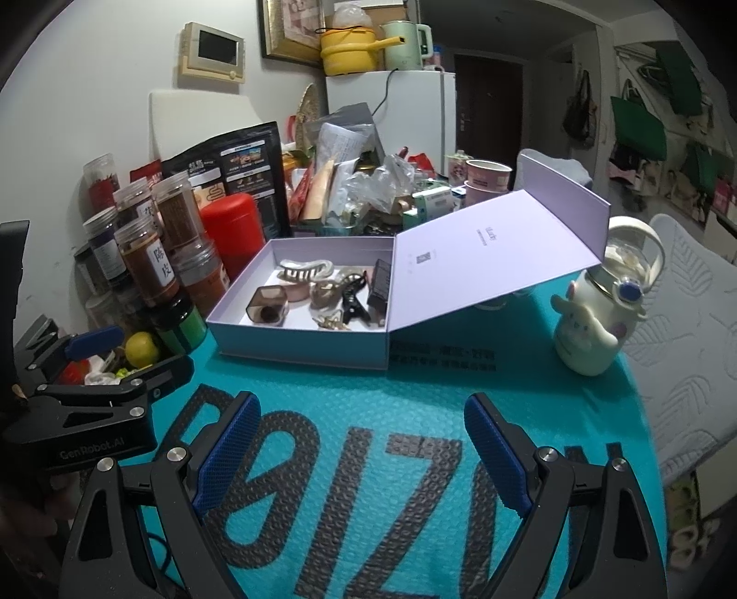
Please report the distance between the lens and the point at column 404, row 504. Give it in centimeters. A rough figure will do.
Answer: 20
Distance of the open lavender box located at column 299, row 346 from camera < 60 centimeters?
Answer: yes
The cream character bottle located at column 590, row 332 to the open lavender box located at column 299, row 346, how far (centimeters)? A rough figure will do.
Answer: 32
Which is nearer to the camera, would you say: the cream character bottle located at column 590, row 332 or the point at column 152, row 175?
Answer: cream character bottle located at column 590, row 332
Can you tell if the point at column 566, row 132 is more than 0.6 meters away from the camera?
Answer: yes
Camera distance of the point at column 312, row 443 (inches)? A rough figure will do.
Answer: 10
